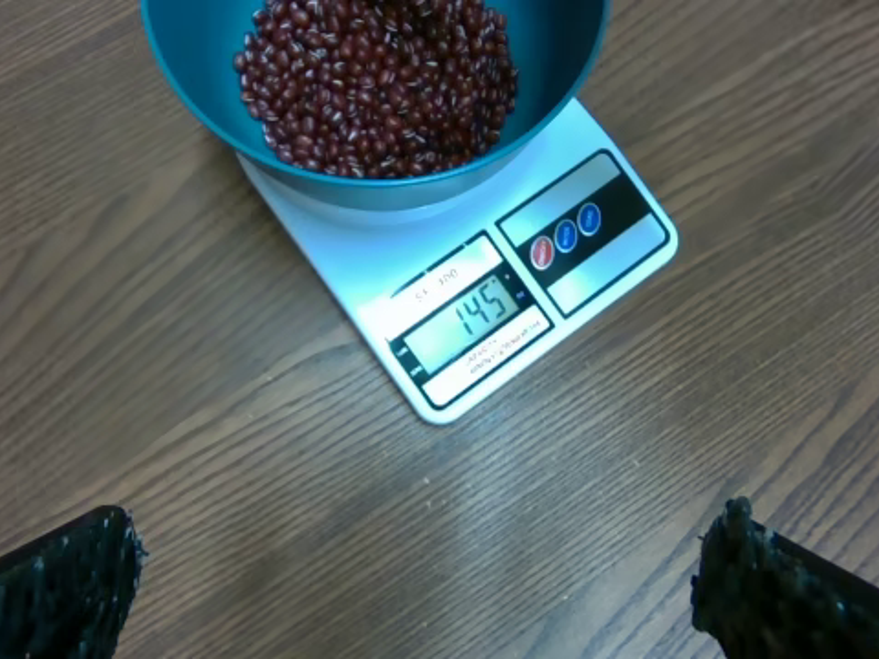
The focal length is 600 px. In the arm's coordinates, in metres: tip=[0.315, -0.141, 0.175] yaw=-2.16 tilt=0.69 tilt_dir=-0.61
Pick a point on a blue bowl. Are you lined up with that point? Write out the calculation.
Blue bowl: at (196, 28)
Going straight down, the gripper lands at: (420, 497)
Offset right in the picture: about -0.092 m
Offset up in the picture: about 0.181 m
Picture right, in the arm's axes = (cos(yaw), sin(yaw)) = (cos(-2.16), sin(-2.16)) = (-0.556, -0.831)
Picture up, in the arm's axes = (-sin(yaw), cos(yaw)) = (0.831, -0.556)
Move = offset right * picture right + offset up * picture up = -0.092 * (-0.556, -0.831) + 0.181 * (0.831, -0.556) = (0.202, -0.024) m
New position = tip + move = (0.315, -0.141) + (0.202, -0.024) = (0.517, -0.165) m
Length of the move = sqrt(0.202^2 + (-0.024)^2) = 0.203 m
Lined up (within 0.02 m)? 0.203 >= 0.02, so no
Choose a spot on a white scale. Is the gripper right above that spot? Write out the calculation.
White scale: at (469, 280)
Going straight down, the gripper lands at: (420, 497)
Offset right in the picture: about 0.021 m
Offset up in the picture: about 0.097 m
Picture right, in the arm's axes = (cos(yaw), sin(yaw)) = (cos(-2.16), sin(-2.16)) = (-0.556, -0.831)
Picture up, in the arm's axes = (-sin(yaw), cos(yaw)) = (0.831, -0.556)
Move = offset right * picture right + offset up * picture up = 0.021 * (-0.556, -0.831) + 0.097 * (0.831, -0.556) = (0.069, -0.071) m
New position = tip + move = (0.315, -0.141) + (0.069, -0.071) = (0.384, -0.212) m
Length of the move = sqrt(0.069^2 + (-0.071)^2) = 0.099 m
Lined up (within 0.02 m)? 0.099 >= 0.02, so no
